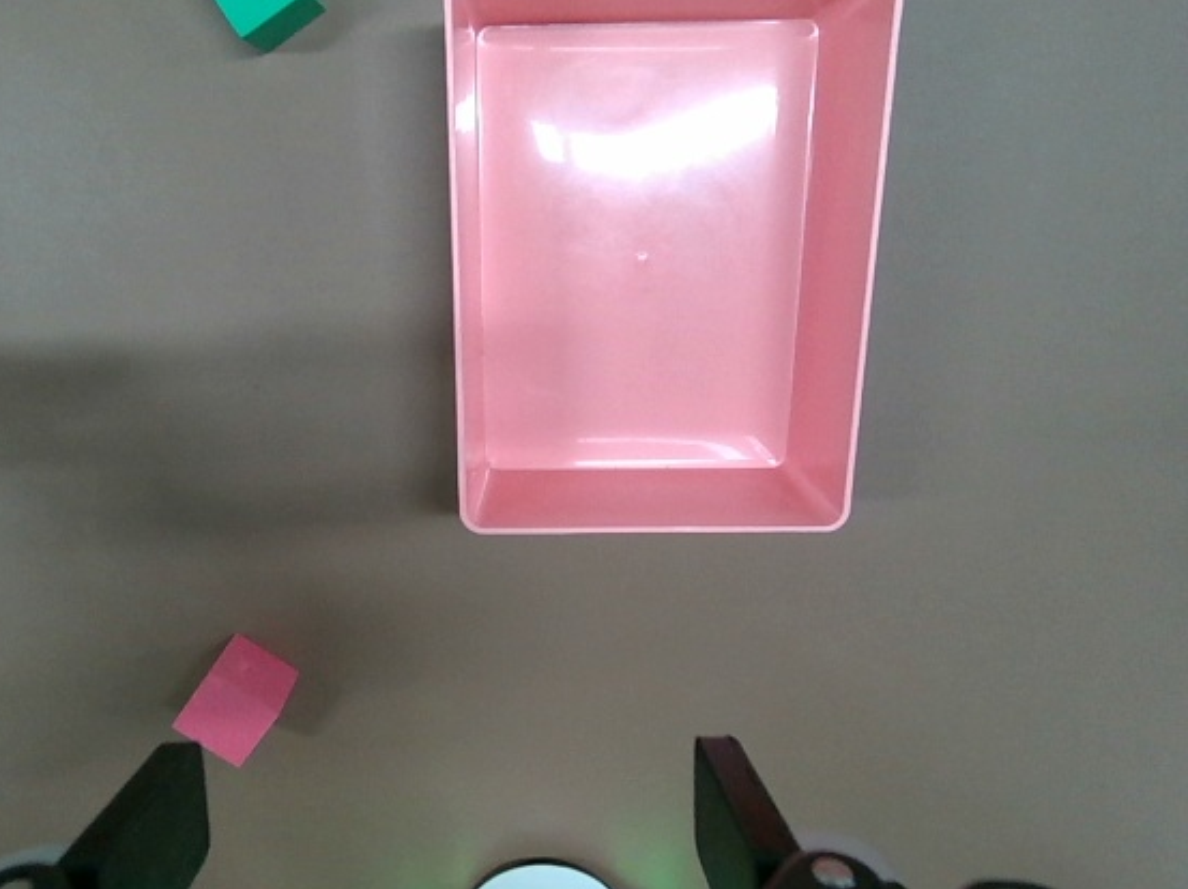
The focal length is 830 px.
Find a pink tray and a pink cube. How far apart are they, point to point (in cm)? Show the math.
Pink tray: at (669, 127), depth ~ 54.1 cm
Pink cube: at (239, 696), depth ~ 61.1 cm
Offset in the image plane ~ 49.6 cm
Depth offset = 61.1 - 54.1 = 7.0 cm
Distance = sqrt(offset in the image plane**2 + depth offset**2) = sqrt(49.6**2 + 7.0**2) = 50.1 cm
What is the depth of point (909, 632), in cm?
64.2
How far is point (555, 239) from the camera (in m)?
0.56
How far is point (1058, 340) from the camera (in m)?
0.57
